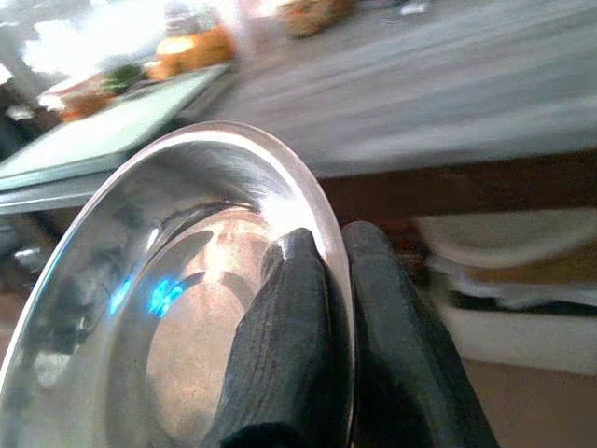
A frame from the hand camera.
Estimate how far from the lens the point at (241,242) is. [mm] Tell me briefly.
Looks like 151 millimeters.
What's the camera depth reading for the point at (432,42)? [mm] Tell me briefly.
About 408 millimeters.
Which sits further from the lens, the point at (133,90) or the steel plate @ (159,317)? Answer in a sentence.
That's the point at (133,90).
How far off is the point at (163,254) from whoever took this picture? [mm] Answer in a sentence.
It's about 173 millimeters away.
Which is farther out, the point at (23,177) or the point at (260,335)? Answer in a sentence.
It would be the point at (23,177).
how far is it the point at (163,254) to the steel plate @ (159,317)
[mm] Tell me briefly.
approx 28 millimeters
